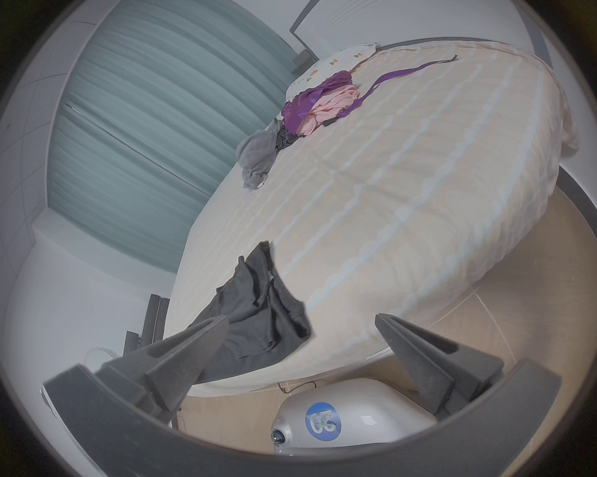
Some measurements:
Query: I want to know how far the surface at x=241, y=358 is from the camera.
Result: 0.232 m.
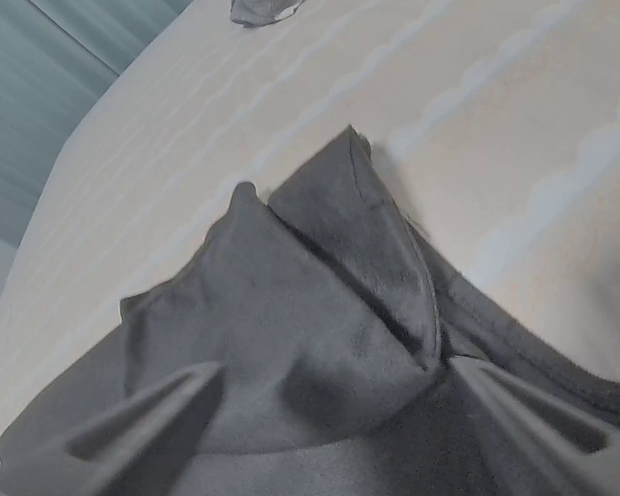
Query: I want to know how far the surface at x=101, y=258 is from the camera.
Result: 0.329 m.
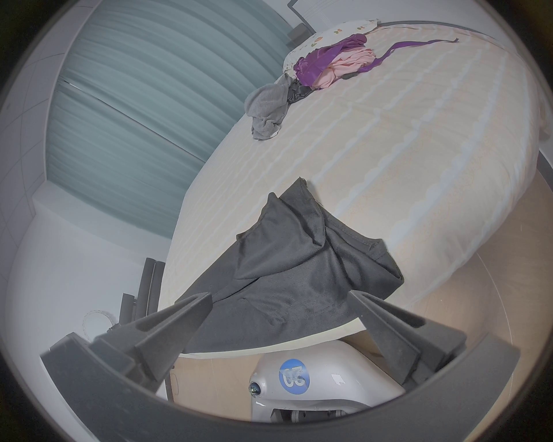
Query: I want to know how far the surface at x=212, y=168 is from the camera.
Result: 0.898 m.
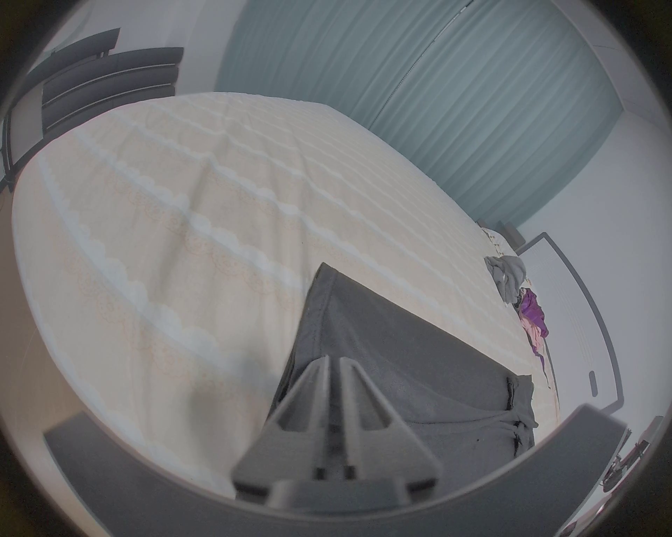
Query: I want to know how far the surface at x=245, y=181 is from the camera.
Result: 0.179 m.
